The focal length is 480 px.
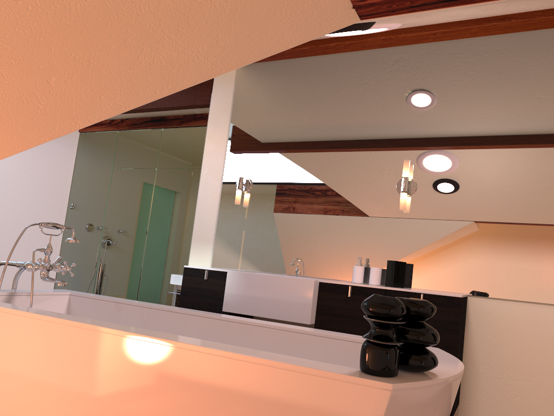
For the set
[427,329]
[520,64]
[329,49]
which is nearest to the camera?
[427,329]

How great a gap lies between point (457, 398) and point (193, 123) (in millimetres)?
3903

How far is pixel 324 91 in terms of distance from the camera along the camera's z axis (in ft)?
11.7

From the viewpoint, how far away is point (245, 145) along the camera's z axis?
3.77 m

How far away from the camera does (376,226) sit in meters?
3.21

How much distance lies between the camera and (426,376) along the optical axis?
1.30m

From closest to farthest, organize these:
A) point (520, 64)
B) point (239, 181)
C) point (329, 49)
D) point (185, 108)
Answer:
point (329, 49) < point (520, 64) < point (239, 181) < point (185, 108)

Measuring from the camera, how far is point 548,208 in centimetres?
278

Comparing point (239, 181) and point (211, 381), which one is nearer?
point (211, 381)

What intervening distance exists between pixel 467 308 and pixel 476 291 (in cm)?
12

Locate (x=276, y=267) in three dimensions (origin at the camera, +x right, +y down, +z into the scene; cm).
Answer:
(-1, 29, 350)

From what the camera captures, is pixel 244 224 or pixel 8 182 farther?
pixel 8 182

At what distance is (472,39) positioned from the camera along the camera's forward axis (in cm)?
315

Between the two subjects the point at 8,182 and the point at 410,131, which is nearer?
the point at 410,131

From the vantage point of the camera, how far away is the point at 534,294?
2757 mm

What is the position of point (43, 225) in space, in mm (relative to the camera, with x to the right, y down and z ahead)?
(-1123, -10, 2305)

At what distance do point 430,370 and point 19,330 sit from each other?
1.44 m

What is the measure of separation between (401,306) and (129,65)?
2.91 feet

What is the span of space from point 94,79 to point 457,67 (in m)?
2.72

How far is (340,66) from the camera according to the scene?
11.6 feet

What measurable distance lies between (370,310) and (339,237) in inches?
81.9

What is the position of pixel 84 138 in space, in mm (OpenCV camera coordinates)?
(-2468, -1128, 6134)

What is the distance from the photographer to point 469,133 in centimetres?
305
